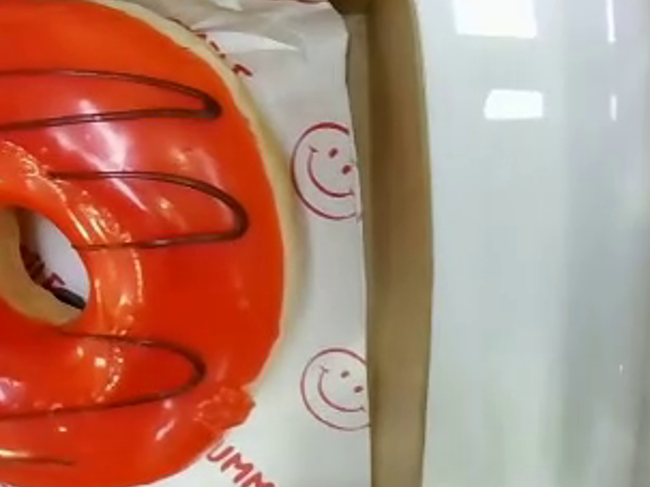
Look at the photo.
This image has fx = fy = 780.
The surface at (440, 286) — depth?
14.5 cm.
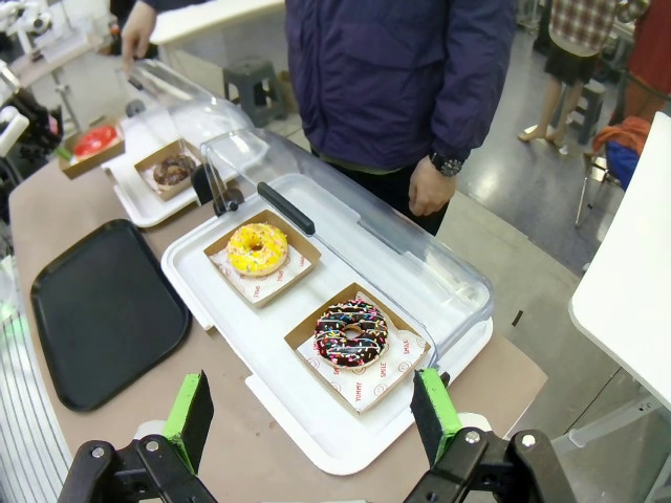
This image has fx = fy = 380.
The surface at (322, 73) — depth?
62.4 cm.
